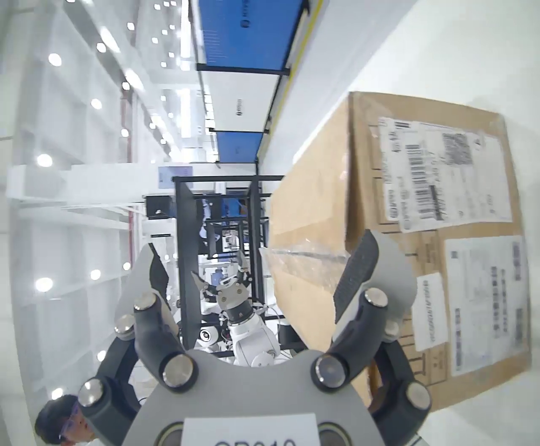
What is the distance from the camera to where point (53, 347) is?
10.517 ft

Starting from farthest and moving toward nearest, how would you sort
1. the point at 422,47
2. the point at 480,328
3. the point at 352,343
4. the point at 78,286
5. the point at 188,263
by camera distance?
the point at 78,286 > the point at 188,263 > the point at 422,47 > the point at 480,328 > the point at 352,343

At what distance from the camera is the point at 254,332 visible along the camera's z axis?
0.462 m

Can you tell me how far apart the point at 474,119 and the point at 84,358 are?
19.222 feet

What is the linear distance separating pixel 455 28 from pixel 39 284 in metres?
4.807

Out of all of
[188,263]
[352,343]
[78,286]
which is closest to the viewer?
[352,343]

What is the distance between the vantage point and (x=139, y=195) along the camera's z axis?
3236 millimetres

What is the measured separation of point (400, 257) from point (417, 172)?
0.108 metres

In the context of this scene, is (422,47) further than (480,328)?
Yes

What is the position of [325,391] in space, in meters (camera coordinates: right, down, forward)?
(0.019, 0.049, 0.059)

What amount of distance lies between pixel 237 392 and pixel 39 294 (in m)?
4.678

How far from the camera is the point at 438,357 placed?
0.143 metres

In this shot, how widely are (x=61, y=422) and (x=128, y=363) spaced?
1.317 m

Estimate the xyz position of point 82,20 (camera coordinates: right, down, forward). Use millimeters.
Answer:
(-3038, -3480, 2924)

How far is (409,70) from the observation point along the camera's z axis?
0.247 meters

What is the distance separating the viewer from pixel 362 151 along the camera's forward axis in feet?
0.489

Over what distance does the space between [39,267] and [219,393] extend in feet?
15.214

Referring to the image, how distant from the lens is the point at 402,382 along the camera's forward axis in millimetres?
69

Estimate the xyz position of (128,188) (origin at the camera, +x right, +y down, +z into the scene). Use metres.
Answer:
(-2.143, -0.582, 3.198)

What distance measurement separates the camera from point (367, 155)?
0.490 feet

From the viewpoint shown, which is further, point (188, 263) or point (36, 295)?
point (36, 295)

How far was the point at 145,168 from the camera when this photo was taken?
3.217m
